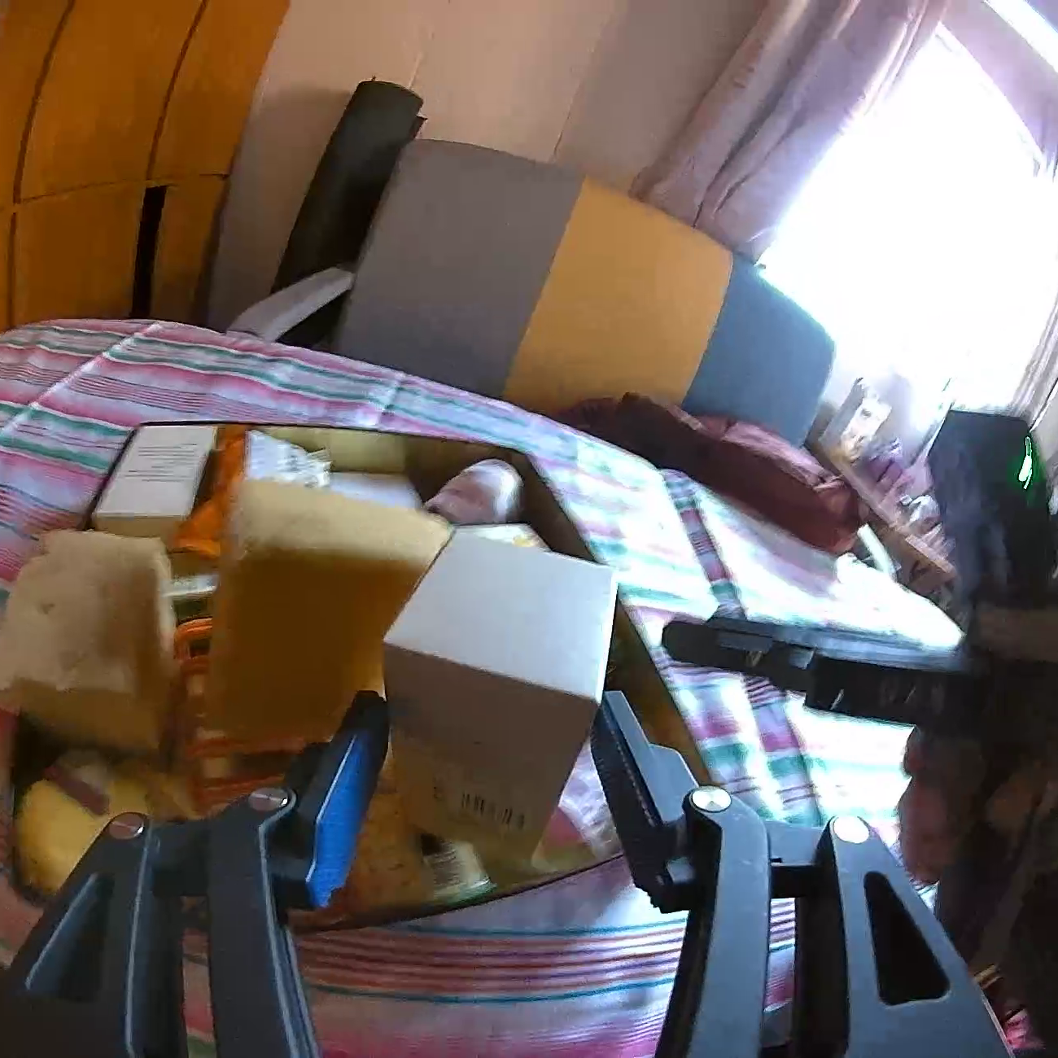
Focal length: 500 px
Suppose another picture is butted against this photo's right edge. Is the dark bar nearer that shared border than the opposite edge?
Answer: yes
If you kept only the pixel columns with index above width / 2, would the dark bar still be visible?
Answer: yes
For the part of the maroon garment located at 703,455 to be deleted by the crop, which half of the frame should be trimmed off, left or right?
Answer: right
